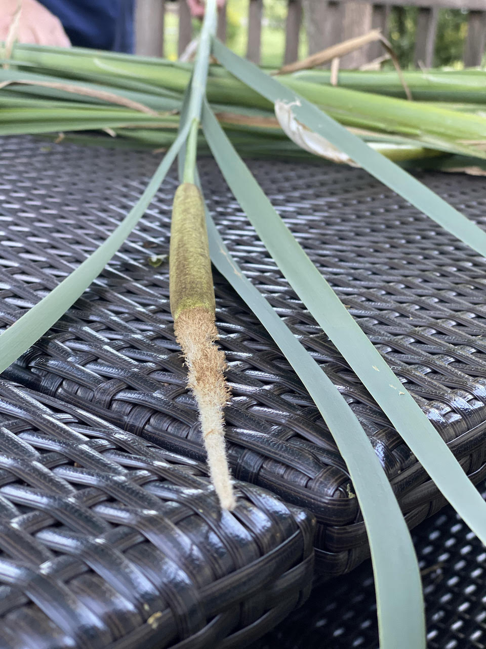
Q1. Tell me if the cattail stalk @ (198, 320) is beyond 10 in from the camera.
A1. yes

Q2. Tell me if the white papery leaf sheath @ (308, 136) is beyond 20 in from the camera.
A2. yes

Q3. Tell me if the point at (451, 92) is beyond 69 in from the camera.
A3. no

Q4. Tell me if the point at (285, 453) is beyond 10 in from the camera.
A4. yes

